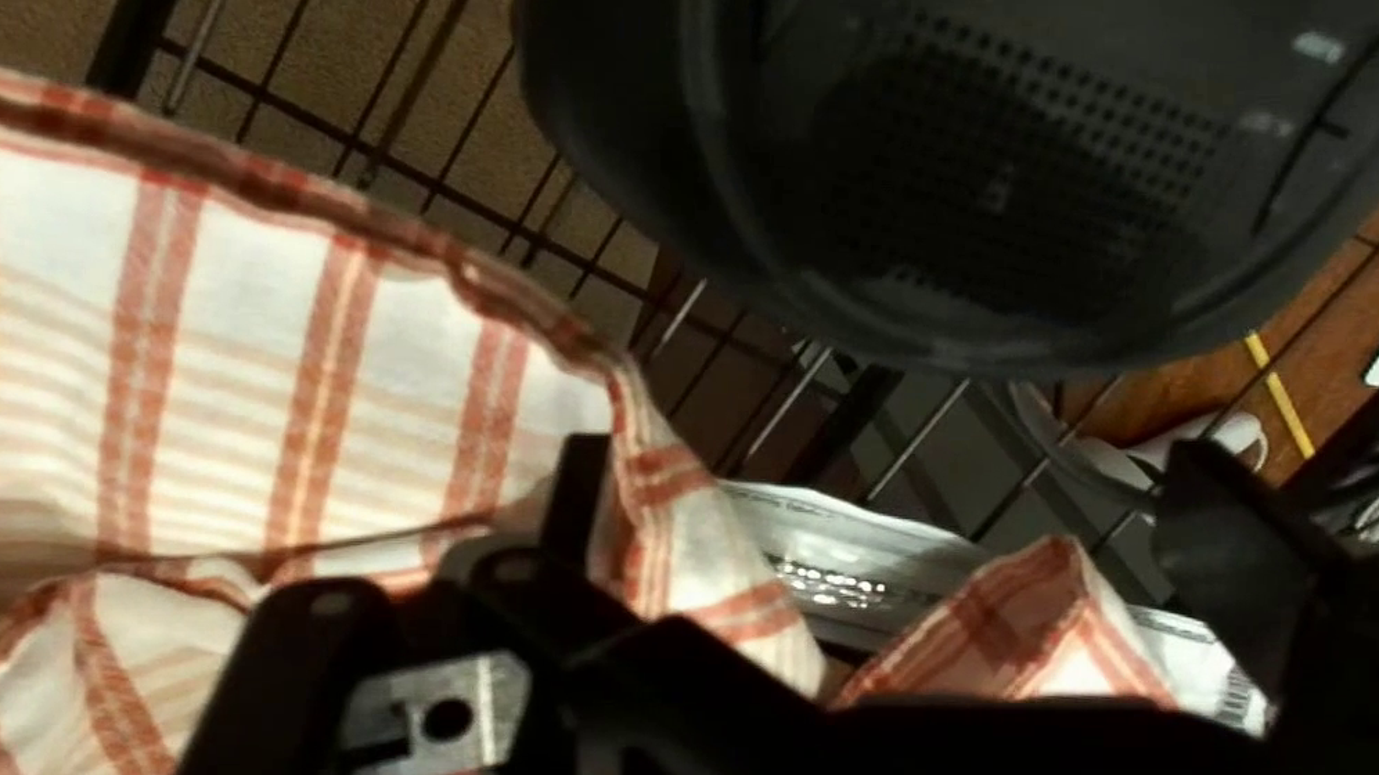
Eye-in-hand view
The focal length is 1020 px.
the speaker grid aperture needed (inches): 1.3
